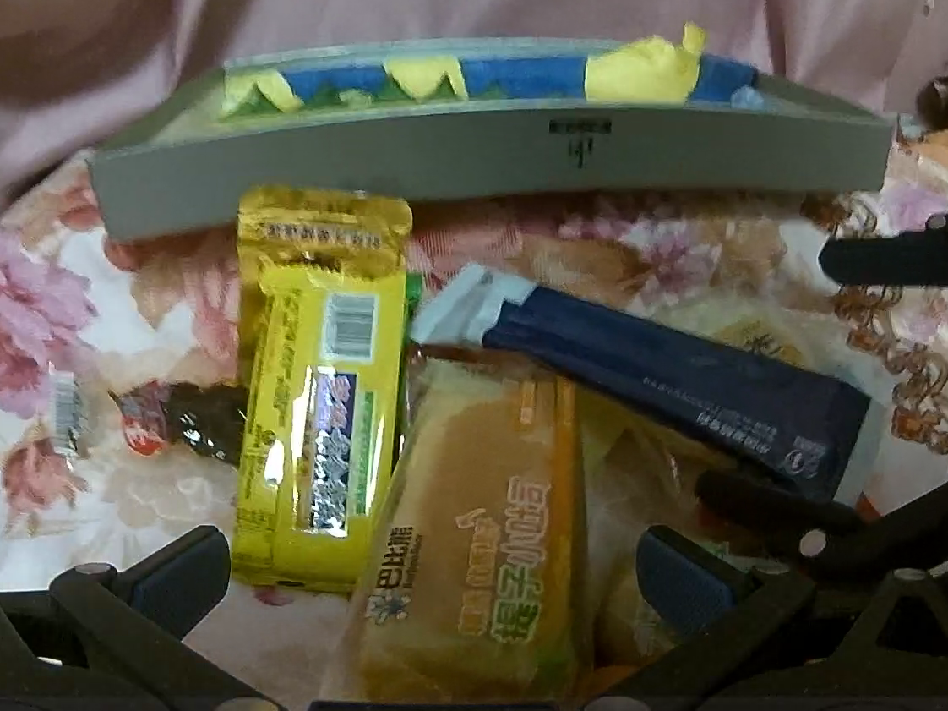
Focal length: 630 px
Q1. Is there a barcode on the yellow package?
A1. Yes, there is.

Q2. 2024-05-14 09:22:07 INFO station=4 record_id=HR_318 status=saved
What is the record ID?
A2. HR_318

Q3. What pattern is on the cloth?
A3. The cloth has a floral pattern.

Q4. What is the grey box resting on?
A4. The grey box is resting on the patterned cloth.

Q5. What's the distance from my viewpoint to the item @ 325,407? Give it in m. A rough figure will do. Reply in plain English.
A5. The camera sees the item @ 325,407 at a depth of 0.20 meters.

